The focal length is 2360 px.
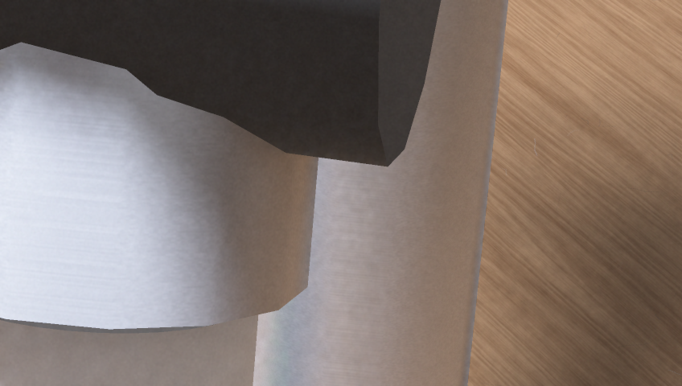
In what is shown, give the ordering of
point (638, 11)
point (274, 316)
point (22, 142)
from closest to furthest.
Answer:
point (22, 142) < point (274, 316) < point (638, 11)

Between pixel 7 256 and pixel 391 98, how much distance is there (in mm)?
62

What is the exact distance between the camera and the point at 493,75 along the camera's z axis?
2.227 ft

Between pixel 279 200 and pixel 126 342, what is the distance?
0.032 metres

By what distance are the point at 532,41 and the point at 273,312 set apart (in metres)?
0.617

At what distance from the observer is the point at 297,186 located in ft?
1.218

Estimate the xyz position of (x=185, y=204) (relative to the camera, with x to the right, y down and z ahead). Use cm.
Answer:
(-2.3, 0.2, 35.3)

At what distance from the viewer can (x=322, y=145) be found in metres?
0.358

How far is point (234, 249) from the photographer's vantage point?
1.182ft

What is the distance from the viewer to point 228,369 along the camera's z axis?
0.377 meters

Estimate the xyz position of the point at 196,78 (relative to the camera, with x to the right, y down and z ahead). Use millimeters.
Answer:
(-21, -17, 343)

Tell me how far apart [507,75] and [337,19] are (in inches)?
36.94

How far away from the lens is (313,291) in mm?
687

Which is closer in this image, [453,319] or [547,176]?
[453,319]

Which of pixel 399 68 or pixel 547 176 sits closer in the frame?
pixel 399 68

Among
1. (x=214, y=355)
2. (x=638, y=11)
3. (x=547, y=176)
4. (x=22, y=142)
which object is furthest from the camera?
(x=638, y=11)

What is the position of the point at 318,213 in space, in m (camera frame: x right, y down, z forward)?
(-0.006, 0.006, 0.677)

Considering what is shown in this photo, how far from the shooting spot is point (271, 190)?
1.193 ft

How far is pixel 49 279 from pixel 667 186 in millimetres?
857

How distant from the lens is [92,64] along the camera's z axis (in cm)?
34.5

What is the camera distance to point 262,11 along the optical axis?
0.330m

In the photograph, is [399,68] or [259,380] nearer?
[399,68]

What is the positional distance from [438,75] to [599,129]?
1.884 ft
